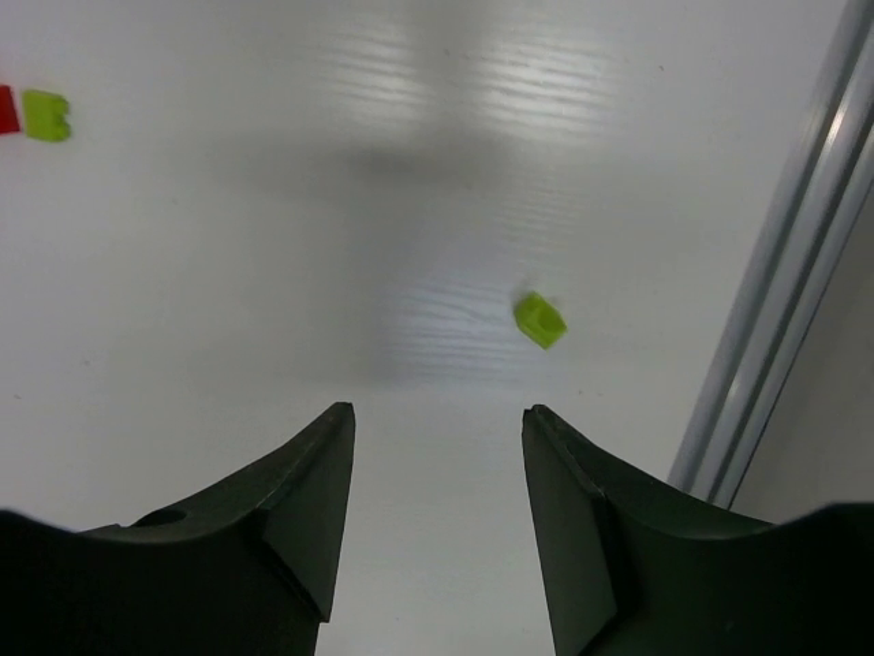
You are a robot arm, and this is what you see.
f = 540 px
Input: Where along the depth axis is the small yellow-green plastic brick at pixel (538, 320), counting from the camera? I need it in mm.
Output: The camera is 213 mm from the small yellow-green plastic brick at pixel (538, 320).
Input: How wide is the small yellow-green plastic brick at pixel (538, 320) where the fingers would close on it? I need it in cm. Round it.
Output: About 2 cm.
